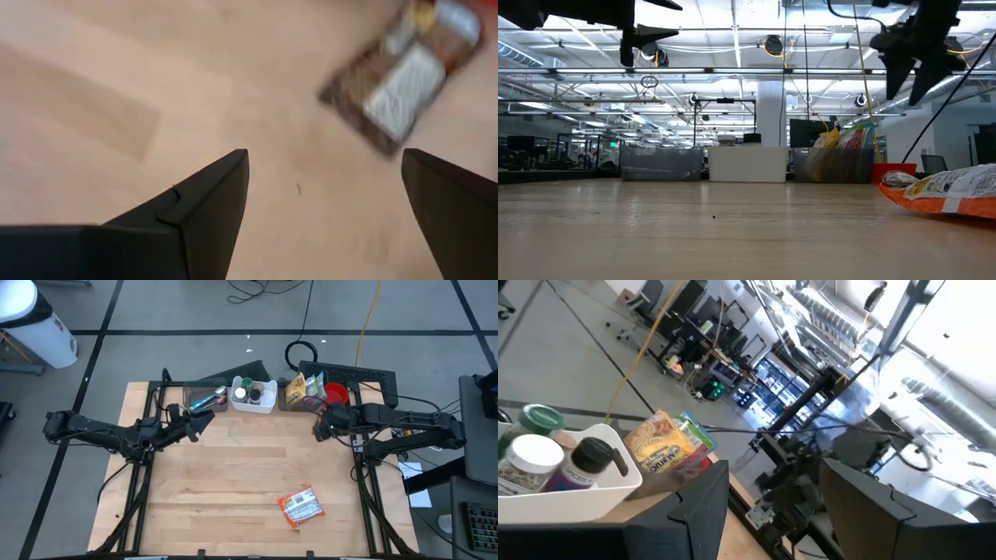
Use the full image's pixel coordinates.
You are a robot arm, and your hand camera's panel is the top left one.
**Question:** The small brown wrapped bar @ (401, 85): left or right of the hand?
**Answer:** Right, no doubt.

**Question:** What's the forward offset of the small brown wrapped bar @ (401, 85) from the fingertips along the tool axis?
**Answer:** 135 millimetres along the approach axis.

